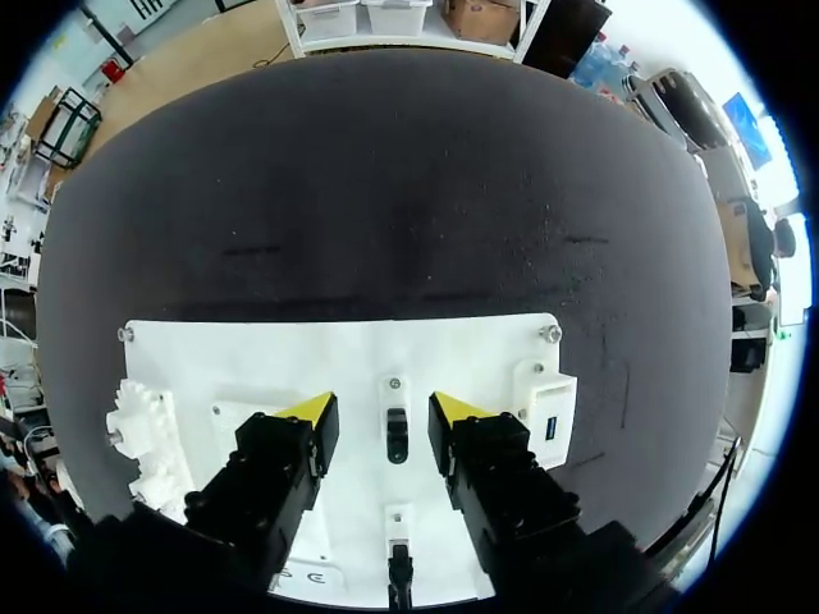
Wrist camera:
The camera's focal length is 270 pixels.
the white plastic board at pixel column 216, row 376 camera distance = 125 millimeters
